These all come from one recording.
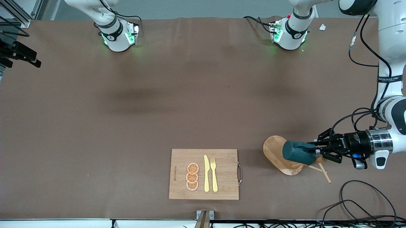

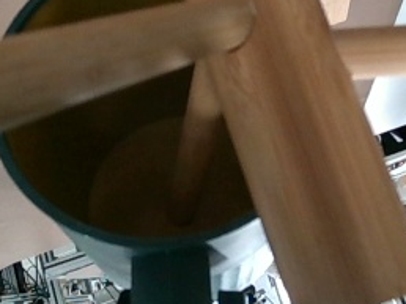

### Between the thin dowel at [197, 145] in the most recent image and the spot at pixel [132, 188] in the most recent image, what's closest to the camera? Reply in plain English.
Going with the thin dowel at [197, 145] in the most recent image.

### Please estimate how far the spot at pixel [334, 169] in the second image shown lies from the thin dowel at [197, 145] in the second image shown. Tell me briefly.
Roughly 4.4 cm in a straight line.

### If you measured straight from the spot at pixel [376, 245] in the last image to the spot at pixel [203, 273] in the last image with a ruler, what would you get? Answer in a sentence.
It's about 4.1 cm.

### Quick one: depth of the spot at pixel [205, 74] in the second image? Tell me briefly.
Maybe 12.8 cm.

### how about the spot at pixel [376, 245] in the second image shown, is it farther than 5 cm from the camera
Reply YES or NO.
YES

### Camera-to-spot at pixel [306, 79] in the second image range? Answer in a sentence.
I'd estimate 11.4 cm.

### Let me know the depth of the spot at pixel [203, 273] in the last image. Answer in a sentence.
Its depth is about 13.5 cm.

